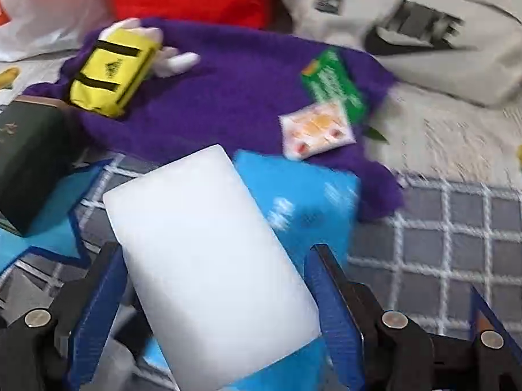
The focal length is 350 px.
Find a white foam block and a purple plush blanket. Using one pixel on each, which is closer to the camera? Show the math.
White foam block: pixel (226, 303), depth ≈ 10.0 cm
Purple plush blanket: pixel (245, 80), depth ≈ 39.5 cm
Compare the depths: 10.0 < 39.5
Answer: white foam block
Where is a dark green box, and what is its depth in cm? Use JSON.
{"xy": [12, 168], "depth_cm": 26.0}
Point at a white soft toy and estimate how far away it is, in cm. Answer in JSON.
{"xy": [169, 62], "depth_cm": 39.3}
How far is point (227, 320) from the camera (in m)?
0.10
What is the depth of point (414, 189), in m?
0.27
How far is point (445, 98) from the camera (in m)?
0.36
